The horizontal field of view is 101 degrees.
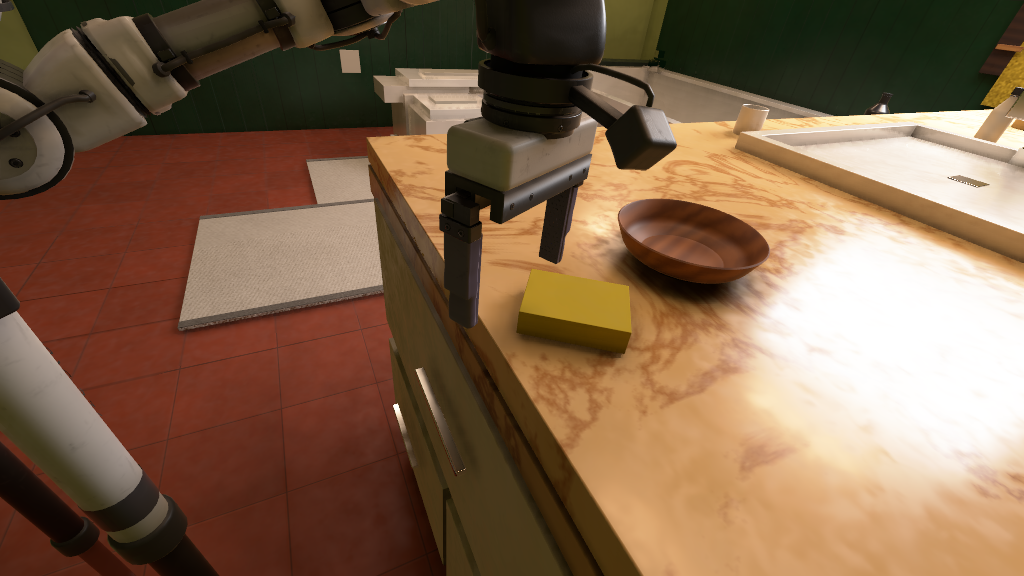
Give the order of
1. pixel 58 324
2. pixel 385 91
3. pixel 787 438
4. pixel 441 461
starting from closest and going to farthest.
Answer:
pixel 787 438 → pixel 441 461 → pixel 58 324 → pixel 385 91

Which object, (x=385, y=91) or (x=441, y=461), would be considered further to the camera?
(x=385, y=91)

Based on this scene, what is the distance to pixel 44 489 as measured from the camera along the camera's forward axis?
2.044 ft

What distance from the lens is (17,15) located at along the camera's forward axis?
8.650ft

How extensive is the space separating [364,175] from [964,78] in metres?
3.733

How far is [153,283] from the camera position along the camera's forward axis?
181.9 cm

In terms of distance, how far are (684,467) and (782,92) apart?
4111 mm

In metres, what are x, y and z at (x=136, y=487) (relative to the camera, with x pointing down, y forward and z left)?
(0.191, 0.406, 0.359)

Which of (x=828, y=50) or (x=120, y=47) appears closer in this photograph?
(x=120, y=47)

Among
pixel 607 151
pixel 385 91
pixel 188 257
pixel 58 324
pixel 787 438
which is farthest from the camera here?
pixel 385 91

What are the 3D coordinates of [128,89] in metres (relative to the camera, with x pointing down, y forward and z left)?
(-0.185, 0.396, 0.357)

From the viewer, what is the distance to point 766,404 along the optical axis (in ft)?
1.240

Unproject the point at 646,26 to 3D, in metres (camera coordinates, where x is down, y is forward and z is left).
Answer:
(-2.784, 4.528, -1.432)

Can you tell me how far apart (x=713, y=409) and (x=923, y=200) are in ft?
2.393

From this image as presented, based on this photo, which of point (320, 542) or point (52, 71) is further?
point (320, 542)

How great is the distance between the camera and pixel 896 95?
2.804 m

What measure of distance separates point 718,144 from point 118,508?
49.52 inches

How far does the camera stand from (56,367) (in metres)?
0.329

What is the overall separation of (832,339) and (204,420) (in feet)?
5.208

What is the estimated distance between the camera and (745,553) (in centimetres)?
27.3

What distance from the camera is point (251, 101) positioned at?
11.119 feet

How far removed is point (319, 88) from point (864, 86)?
4.099 m

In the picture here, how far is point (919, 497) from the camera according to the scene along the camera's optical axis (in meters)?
0.316
